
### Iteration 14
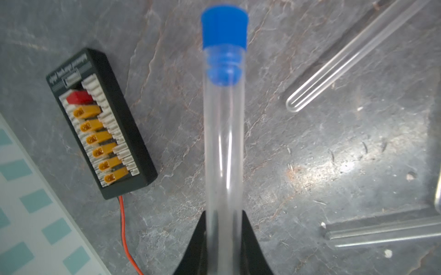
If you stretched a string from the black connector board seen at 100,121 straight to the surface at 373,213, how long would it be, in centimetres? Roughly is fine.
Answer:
About 28 cm.
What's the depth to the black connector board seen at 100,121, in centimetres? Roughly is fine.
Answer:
About 16 cm.
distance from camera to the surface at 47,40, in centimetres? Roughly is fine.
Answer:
About 18 cm.

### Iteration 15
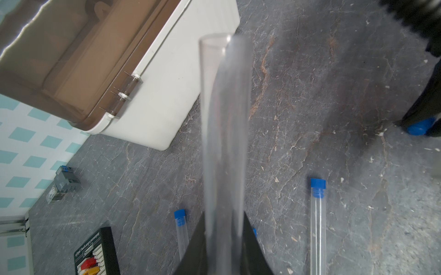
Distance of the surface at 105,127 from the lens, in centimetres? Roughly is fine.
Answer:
About 18 cm.
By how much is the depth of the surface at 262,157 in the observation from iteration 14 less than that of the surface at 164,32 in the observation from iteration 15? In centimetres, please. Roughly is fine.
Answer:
4 cm.

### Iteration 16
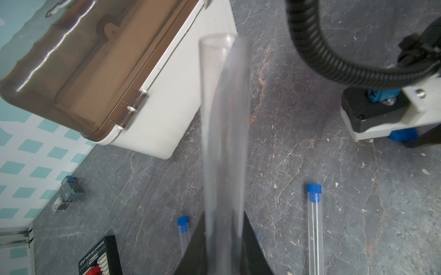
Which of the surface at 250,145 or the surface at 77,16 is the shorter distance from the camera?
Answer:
The surface at 77,16.
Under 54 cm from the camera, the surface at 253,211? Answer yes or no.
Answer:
Yes.
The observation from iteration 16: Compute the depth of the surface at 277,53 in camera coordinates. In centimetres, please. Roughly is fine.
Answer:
About 31 cm.
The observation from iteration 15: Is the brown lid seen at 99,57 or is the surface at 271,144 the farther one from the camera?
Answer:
The surface at 271,144.

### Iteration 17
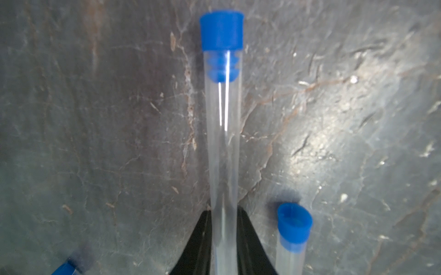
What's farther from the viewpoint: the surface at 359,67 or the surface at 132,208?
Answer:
The surface at 132,208.
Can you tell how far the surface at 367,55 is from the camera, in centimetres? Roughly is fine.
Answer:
About 6 cm.
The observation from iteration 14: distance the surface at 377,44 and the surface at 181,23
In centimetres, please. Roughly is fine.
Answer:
About 16 cm.
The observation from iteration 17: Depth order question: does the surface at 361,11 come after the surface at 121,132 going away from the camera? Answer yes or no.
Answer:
No.
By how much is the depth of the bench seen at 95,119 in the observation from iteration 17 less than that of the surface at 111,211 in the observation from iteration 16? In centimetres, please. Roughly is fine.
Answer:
23 cm.
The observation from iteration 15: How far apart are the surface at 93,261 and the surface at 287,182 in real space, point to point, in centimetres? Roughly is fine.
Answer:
About 33 cm.
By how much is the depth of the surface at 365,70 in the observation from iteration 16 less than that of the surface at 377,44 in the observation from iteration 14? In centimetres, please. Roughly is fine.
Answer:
4 cm.
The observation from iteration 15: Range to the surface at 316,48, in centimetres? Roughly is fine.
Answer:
About 26 cm.
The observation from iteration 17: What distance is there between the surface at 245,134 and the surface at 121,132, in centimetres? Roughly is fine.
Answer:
About 7 cm.
